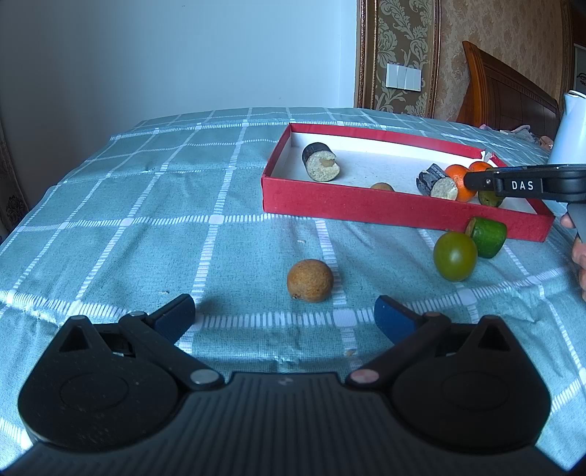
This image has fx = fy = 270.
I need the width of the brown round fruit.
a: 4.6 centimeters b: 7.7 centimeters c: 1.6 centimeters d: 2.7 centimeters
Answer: d: 2.7 centimeters
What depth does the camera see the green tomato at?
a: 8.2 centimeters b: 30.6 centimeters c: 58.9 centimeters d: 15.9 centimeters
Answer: d: 15.9 centimeters
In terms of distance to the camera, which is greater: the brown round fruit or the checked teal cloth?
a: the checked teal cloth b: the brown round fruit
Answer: a: the checked teal cloth
